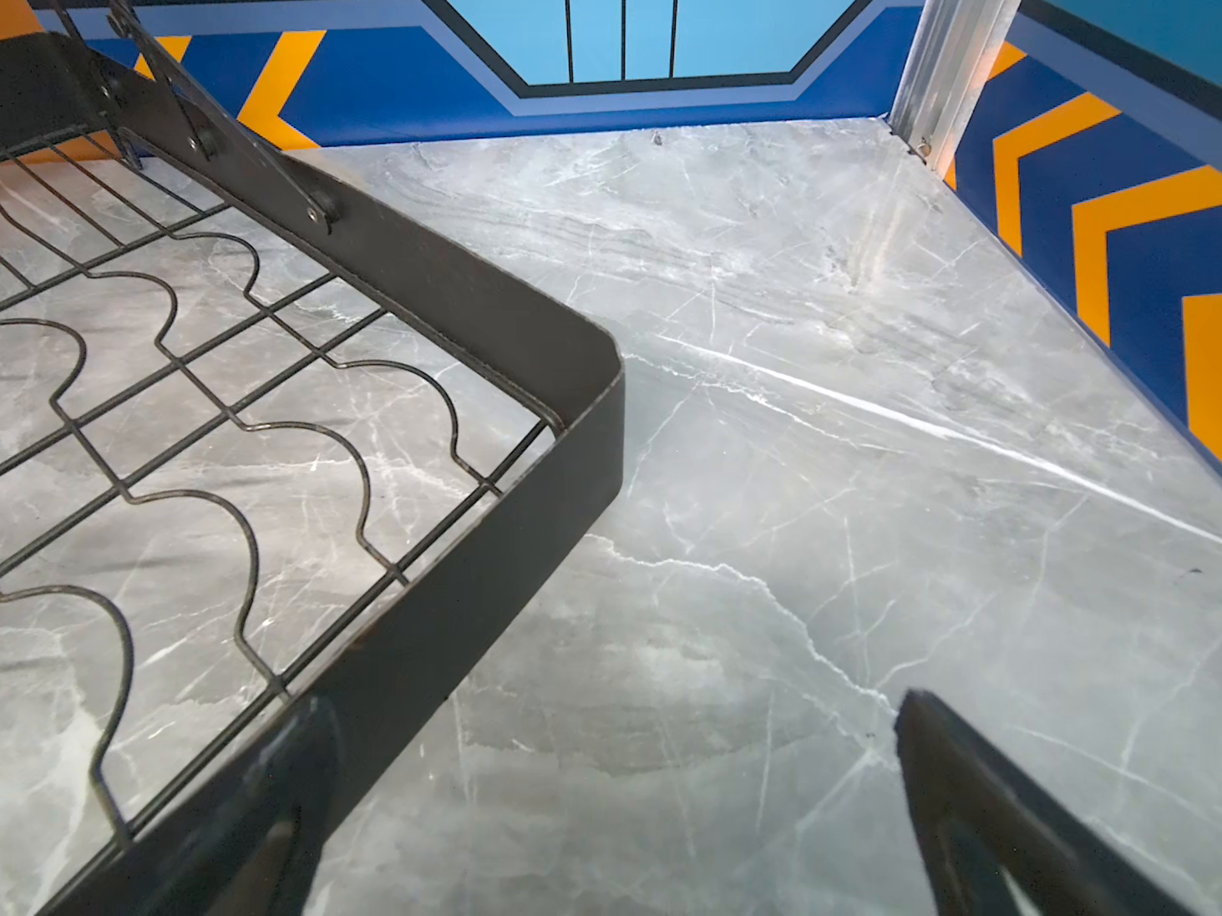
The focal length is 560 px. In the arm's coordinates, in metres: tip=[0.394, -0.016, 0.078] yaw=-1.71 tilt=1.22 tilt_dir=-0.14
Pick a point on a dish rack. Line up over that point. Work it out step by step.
Dish rack: pixel (442, 278)
Going straight down, the gripper lands at: (622, 807)
Offset right in the image ≈ -0.063 m
Offset up in the image ≈ 0.132 m
Image right, in the arm's axes = (cos(yaw), sin(yaw)) = (cos(-1.71), sin(-1.71)) = (-0.139, -0.990)
Image up, in the arm's axes = (-sin(yaw), cos(yaw)) = (0.990, -0.139)
Move = offset right * image right + offset up * image up = -0.063 * (-0.139, -0.990) + 0.132 * (0.990, -0.139) = (0.139, 0.044) m
Goal = tip + move = (0.394, -0.016) + (0.139, 0.044) = (0.533, 0.028) m
Length of the move = sqrt(0.139^2 + 0.044^2) = 0.146 m
Lined up to begin with (within 0.02 m)? 0.146 >= 0.02, so no
